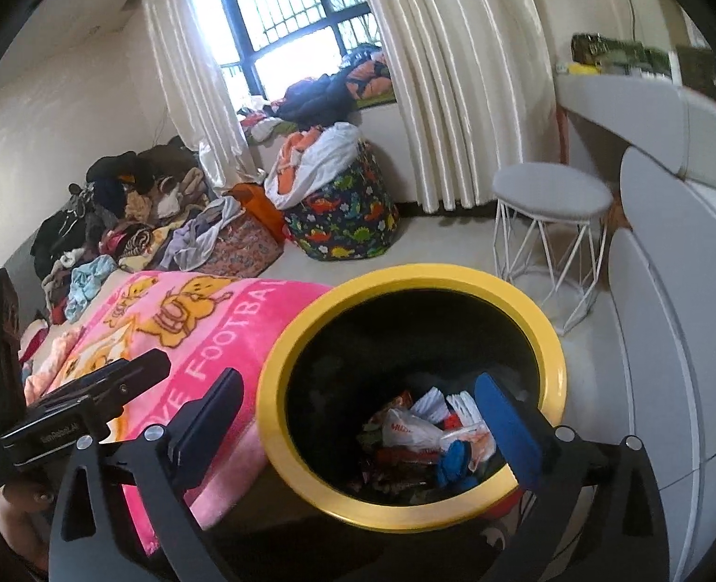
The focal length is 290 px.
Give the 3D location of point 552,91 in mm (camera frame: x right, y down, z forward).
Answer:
(772, -795, 731)

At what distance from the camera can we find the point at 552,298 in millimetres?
839

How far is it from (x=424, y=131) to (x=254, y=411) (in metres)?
1.18

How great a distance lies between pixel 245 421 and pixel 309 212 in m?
1.05

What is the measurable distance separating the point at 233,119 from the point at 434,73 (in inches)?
48.15

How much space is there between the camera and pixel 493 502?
12.4 cm

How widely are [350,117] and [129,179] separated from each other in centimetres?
133.6

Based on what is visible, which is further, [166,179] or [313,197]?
[166,179]

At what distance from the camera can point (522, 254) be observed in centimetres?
105.0

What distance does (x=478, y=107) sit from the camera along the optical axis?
3.097ft

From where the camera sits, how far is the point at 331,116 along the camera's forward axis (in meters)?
1.25

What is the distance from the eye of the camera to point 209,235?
129.7cm

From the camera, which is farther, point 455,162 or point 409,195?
point 409,195

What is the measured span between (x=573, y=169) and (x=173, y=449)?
0.96m

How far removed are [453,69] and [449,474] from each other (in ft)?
4.13

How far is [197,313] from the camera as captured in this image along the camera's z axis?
434mm

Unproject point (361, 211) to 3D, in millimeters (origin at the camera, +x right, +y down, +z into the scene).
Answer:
(14, -340, 1202)

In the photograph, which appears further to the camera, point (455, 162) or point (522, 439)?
point (455, 162)

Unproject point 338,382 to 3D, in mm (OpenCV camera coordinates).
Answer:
(-24, 112, 341)

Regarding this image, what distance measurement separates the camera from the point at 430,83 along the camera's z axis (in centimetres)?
90.1

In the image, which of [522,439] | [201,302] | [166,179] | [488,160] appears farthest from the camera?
[166,179]

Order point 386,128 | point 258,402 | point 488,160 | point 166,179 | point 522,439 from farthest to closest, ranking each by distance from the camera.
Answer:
point 166,179 → point 386,128 → point 488,160 → point 258,402 → point 522,439

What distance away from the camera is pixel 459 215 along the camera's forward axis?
141.7 cm
